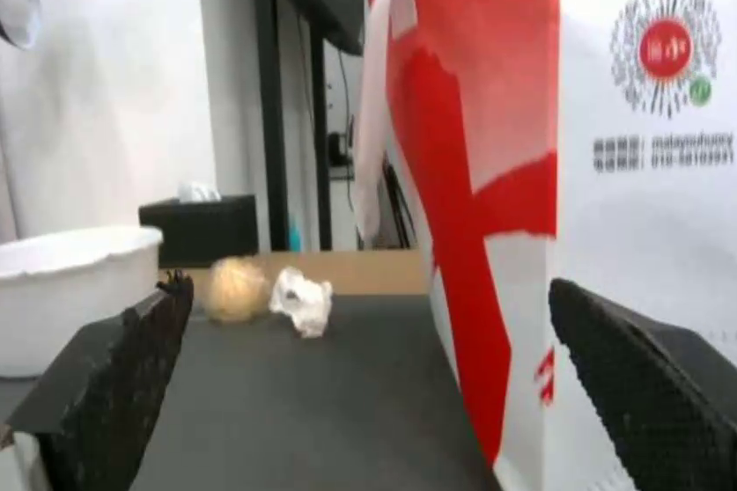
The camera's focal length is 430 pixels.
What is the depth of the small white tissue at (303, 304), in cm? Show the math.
Actual size ≈ 7.2 cm
Edge pixels: (272, 292), (328, 314)
Size in pixels = √((328 - 272)² + (314 - 292)²) = 60 px
Depth = focal length · actual size / size in pixels = 430 · 7.2 / 60 = 51.6 cm
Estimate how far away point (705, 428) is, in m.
0.072
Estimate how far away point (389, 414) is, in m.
0.358
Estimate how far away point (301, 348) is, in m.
0.481
